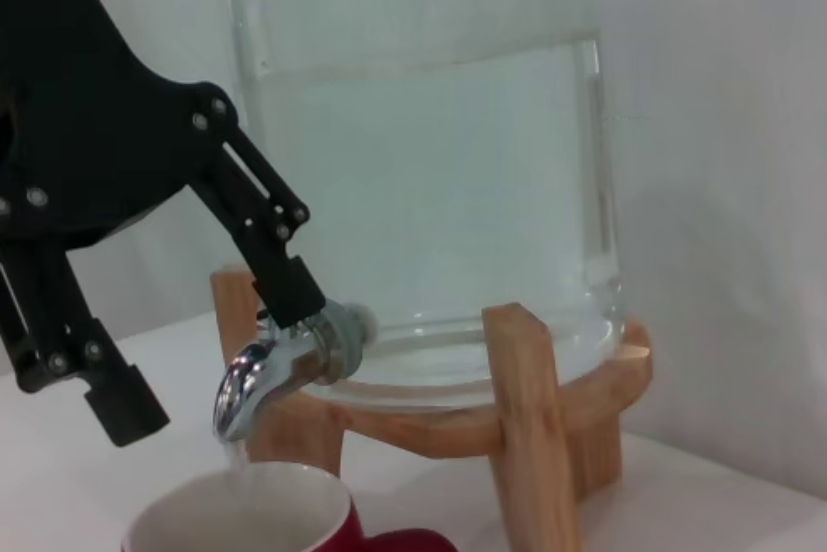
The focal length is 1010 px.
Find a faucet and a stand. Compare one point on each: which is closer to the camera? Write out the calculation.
Faucet: at (321, 349), depth ~ 38.2 cm
Stand: at (549, 437), depth ~ 34.4 cm
Depths: 34.4 < 38.2
Closer: stand
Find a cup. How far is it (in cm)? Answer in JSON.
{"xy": [265, 512], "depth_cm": 38.8}
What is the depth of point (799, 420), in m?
0.490
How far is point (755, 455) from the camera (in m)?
0.513
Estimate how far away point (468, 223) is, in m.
0.367
